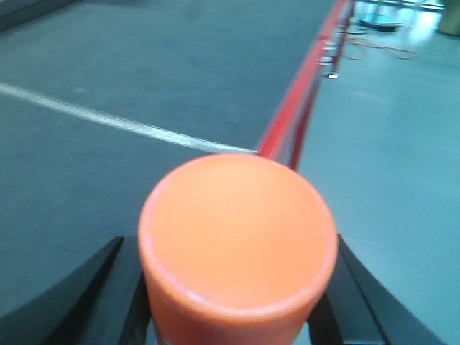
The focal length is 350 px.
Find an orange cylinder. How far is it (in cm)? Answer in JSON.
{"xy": [237, 238], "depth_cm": 8.6}
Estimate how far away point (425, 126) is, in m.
2.063
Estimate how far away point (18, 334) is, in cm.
6.7
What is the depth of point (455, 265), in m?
1.373
